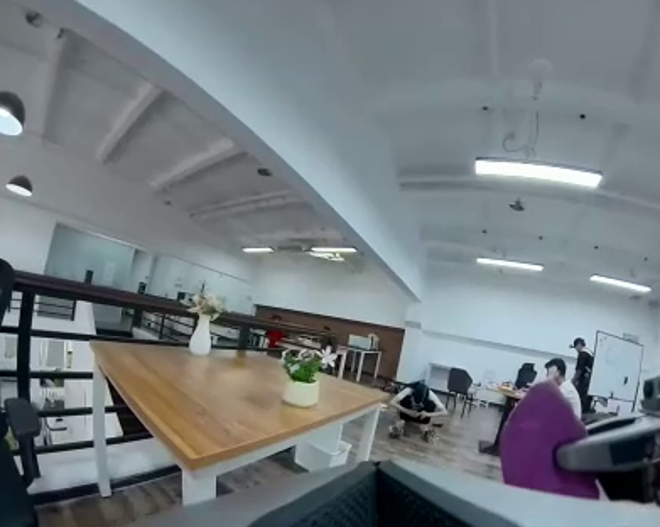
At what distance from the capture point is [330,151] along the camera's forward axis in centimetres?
239.8

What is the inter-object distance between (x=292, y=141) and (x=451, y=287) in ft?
15.206

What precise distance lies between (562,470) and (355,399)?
0.875 m

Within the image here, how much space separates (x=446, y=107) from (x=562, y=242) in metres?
3.240

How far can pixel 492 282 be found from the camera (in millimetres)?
4849

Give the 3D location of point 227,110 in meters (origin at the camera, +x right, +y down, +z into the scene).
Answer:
(-0.633, -0.953, 1.505)

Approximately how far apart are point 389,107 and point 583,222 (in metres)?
3.300

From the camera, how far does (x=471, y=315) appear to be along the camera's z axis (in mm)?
4856

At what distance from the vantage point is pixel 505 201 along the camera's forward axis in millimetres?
3390

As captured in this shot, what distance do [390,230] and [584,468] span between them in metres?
3.750

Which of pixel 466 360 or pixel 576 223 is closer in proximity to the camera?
pixel 576 223

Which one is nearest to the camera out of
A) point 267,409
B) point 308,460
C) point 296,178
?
point 267,409

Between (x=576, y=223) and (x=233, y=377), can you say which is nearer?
(x=233, y=377)

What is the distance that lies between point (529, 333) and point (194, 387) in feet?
18.974

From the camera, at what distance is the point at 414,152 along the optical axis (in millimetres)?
3332

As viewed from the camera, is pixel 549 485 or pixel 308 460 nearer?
pixel 549 485

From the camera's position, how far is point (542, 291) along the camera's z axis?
4.273m

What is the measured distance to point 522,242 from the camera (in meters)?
4.111

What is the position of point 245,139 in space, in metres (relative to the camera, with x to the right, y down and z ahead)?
(-0.587, -0.874, 1.761)

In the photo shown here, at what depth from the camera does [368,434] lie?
1045 millimetres

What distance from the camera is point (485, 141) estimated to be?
2.712 meters

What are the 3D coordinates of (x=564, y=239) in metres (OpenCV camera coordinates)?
(3.994, -0.672, 3.440)

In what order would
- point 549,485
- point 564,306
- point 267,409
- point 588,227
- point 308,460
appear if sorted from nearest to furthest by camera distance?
point 549,485 < point 267,409 < point 308,460 < point 588,227 < point 564,306
